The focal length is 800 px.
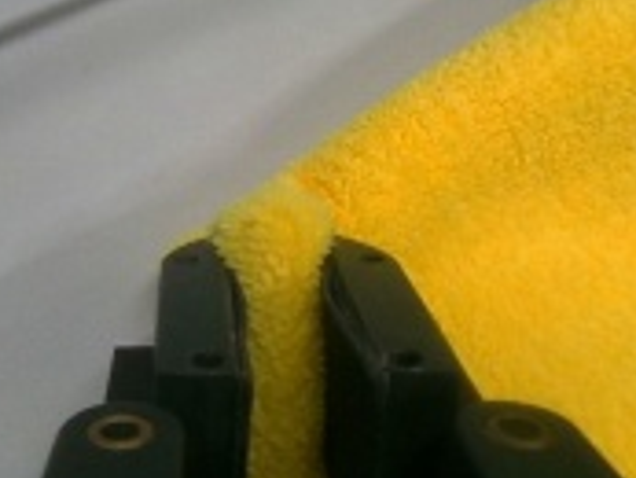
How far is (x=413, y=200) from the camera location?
0.116 m

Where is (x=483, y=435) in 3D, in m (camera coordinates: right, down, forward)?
(0.014, 0.017, 0.069)

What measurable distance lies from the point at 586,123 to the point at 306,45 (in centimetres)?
5.1

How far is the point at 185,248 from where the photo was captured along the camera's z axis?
11.5cm

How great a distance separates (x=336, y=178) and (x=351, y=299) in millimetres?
27

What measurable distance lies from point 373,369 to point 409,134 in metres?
0.048

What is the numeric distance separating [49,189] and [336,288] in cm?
5.2

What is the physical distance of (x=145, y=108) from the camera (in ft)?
0.431

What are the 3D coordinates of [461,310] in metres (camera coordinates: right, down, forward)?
(0.019, 0.010, 0.116)

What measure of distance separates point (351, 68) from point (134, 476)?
106 mm

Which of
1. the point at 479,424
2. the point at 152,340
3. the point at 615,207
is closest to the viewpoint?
the point at 479,424

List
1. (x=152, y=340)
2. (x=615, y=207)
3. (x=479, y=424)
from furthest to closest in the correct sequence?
(x=615, y=207), (x=152, y=340), (x=479, y=424)

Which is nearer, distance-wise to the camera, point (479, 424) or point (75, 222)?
point (479, 424)

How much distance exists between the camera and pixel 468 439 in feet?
0.228

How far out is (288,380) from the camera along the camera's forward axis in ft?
0.305

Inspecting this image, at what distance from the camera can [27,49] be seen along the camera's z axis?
12.8 cm

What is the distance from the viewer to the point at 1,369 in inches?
4.07

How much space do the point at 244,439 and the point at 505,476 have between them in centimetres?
2.5

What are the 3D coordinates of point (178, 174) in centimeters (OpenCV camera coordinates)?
(-2.3, -1.0, 12.8)

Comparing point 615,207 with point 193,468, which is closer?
point 193,468

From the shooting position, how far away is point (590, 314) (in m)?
0.124

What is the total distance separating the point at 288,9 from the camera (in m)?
0.154

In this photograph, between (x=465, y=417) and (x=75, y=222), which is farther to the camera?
(x=75, y=222)
